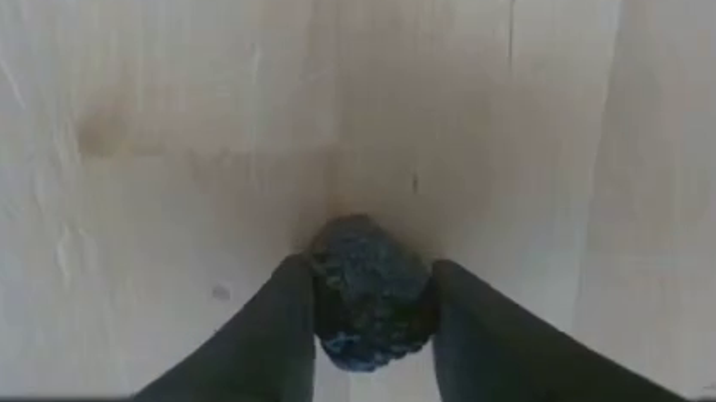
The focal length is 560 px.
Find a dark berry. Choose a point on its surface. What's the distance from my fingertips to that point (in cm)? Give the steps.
Where the fingertips would meet: pixel (378, 295), depth ≈ 10.9 cm
Dark berry: pixel (371, 310), depth ≈ 9.3 cm
Forward = object depth − fingertip depth = 9.3 − 10.9 = -1.6 cm
Right of the fingertips ≈ -0.3 cm
Down from the fingertips ≈ 0.0 cm
Straight-line distance = √(forward² + right² + down²) = √((-1.6)² + (-0.3)² + 0.0²) = 1.6 cm
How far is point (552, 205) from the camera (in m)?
0.10
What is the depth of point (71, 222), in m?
0.10
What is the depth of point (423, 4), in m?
0.09
